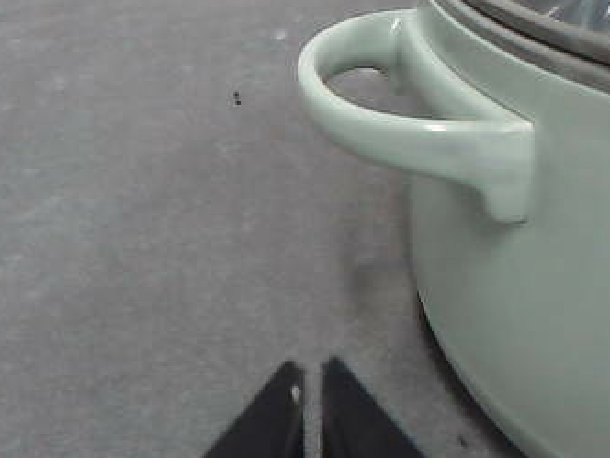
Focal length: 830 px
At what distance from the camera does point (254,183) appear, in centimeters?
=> 40.0 centimeters
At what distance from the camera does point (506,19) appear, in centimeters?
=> 17.1 centimeters
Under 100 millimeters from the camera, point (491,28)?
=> No
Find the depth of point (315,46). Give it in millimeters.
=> 211 millimeters
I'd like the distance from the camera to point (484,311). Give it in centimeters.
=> 21.6 centimeters
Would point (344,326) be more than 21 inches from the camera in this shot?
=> No
